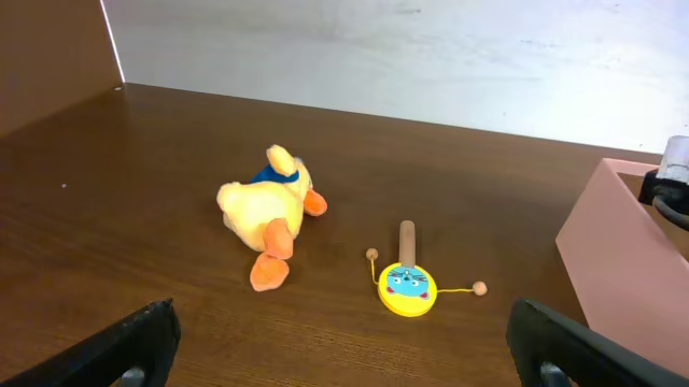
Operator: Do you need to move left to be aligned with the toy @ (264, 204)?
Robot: yep
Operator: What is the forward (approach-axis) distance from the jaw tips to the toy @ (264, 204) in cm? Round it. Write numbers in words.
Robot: twenty centimetres
